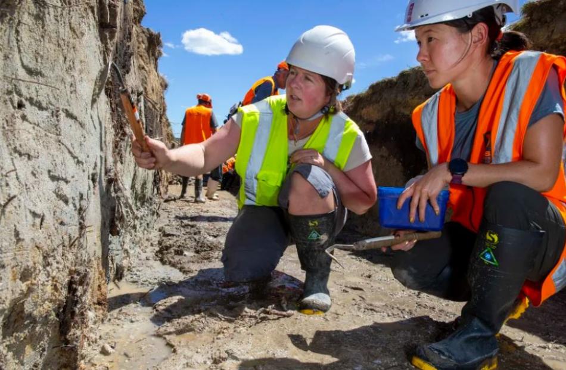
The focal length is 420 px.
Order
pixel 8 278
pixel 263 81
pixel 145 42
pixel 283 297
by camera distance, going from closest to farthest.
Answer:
pixel 8 278, pixel 283 297, pixel 263 81, pixel 145 42

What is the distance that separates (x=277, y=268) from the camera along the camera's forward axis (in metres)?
3.00

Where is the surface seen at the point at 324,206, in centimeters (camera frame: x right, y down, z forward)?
(21, 11, 218)

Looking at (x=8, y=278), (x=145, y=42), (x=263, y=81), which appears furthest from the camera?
(x=145, y=42)

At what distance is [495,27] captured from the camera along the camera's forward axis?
187cm

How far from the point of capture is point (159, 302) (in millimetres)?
2184

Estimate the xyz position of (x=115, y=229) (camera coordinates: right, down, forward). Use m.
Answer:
(-0.91, 0.24, 2.30)

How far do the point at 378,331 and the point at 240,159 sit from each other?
1149mm

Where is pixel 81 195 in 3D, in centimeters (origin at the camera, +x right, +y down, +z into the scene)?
(-81, 4, 170)

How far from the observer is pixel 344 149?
240 cm

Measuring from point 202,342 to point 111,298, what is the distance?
0.73 meters

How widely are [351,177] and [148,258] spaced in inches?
64.6

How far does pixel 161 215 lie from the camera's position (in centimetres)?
495

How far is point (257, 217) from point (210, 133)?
4.83 meters

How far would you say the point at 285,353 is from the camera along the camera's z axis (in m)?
1.72

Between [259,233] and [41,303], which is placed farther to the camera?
[259,233]

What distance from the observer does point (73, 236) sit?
1.61 metres

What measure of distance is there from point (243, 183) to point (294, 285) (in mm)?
733

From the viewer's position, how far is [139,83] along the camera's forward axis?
12.3 feet

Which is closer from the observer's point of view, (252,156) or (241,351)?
(241,351)

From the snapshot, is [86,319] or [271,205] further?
[271,205]

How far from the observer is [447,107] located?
6.91ft

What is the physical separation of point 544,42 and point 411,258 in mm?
3300
